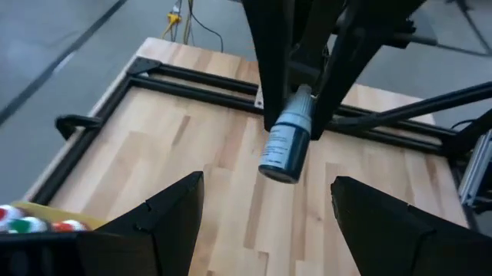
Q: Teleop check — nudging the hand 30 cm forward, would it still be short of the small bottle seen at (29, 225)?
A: No.
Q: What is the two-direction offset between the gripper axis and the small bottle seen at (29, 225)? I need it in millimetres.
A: 262 left; 133 down
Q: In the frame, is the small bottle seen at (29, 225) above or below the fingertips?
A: Below.
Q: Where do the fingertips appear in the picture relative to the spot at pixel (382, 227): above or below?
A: Above.
